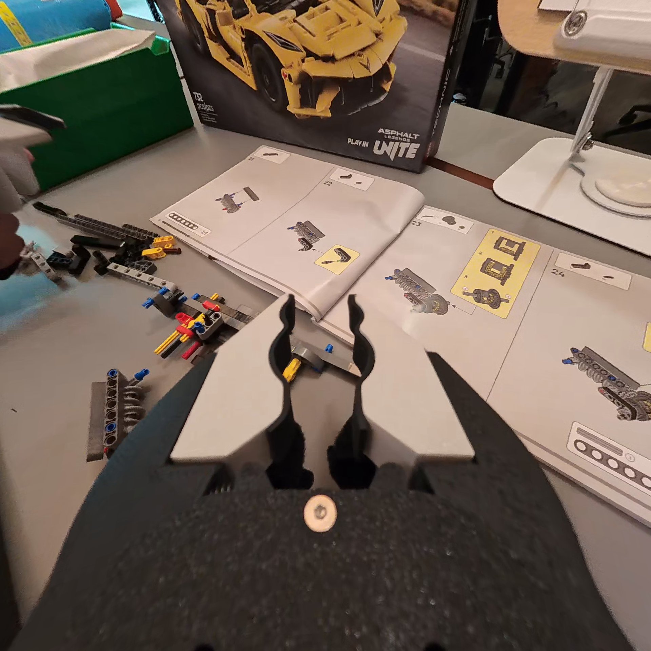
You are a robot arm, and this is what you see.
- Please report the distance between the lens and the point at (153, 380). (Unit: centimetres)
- ~21.5 cm.
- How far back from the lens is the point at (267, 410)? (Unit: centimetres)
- ~7.4 cm.
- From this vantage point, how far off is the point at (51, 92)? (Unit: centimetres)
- ~32.8 cm.
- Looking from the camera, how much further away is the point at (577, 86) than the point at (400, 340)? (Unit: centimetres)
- ~180.5 cm.
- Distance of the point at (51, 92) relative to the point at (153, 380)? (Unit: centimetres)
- ~39.3 cm.
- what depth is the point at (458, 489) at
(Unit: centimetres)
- ~5.7 cm.
